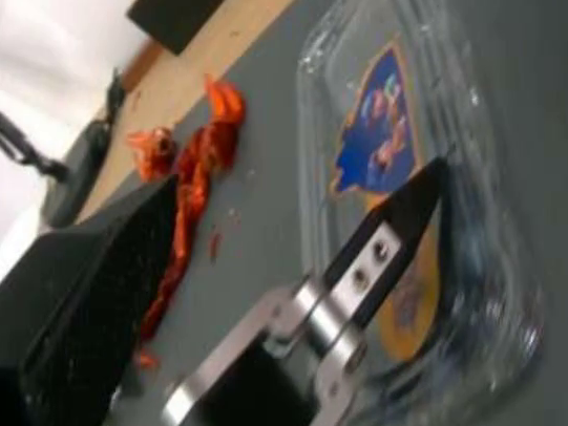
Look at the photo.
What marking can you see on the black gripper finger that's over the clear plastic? A silvery plate with dark round holes
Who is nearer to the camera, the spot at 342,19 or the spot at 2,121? the spot at 342,19
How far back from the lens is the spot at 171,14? about 26.4in
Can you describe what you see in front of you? My black and silver gripper is over a dark grey surface, with one finger reaching over a clear plastic container that has a colorful label. Beside it lie crumpled, shiny orange-red pieces with a few small scraps around them. In the background there is a strip of light wood, some black objects and a bright white area.
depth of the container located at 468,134 about 9.7in
